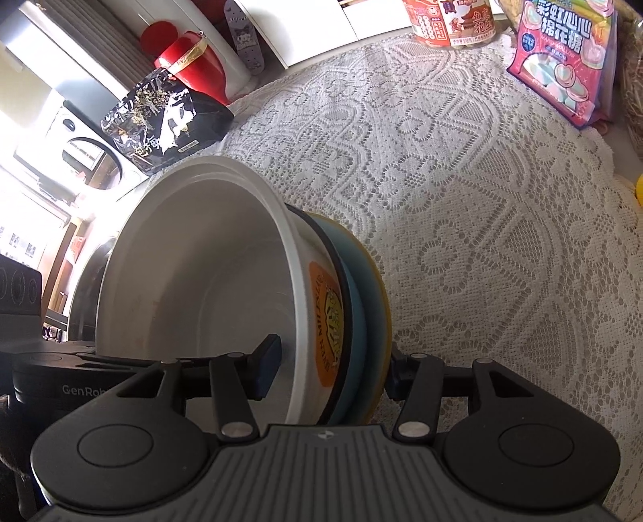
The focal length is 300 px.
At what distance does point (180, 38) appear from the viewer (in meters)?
0.94

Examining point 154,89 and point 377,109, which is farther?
point 154,89

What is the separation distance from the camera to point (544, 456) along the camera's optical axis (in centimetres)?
3.8

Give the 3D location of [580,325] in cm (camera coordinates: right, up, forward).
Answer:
(15.6, -3.4, 13.1)

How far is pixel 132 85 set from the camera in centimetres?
103.3

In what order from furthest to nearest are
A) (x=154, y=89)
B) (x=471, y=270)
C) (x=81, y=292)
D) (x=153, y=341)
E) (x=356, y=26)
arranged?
1. (x=356, y=26)
2. (x=154, y=89)
3. (x=81, y=292)
4. (x=471, y=270)
5. (x=153, y=341)

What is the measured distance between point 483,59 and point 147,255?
0.39 metres

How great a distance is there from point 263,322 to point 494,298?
5.49 inches

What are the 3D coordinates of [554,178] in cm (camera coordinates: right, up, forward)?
(17.6, 7.0, 17.2)

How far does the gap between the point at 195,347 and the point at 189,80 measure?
145.9cm

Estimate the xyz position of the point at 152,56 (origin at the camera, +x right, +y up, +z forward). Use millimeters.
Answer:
(-885, 1098, 1043)

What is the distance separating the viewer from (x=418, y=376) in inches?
3.12

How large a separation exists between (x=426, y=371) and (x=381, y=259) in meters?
0.14

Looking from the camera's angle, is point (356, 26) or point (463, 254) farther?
point (356, 26)

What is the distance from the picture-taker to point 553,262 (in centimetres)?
15.5

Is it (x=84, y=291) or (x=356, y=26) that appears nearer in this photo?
(x=84, y=291)

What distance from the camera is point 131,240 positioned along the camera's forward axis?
0.423 feet

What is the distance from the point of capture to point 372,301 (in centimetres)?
10.7

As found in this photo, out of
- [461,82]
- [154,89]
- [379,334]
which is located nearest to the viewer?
[379,334]

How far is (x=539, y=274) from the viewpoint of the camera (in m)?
0.16

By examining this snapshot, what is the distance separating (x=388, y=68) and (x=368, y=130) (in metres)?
0.14

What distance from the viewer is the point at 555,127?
7.15 inches

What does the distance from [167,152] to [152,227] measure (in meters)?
0.41
